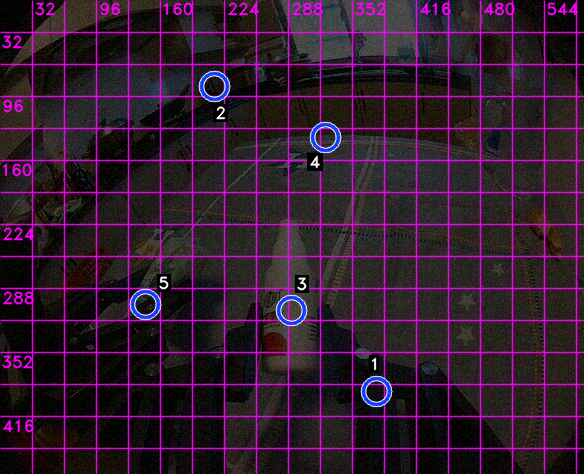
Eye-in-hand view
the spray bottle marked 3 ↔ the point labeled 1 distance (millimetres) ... 59
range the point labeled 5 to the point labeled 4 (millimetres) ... 440
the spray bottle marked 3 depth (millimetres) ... 106
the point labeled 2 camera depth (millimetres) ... 1467
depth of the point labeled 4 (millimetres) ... 423
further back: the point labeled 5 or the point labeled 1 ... point labeled 5
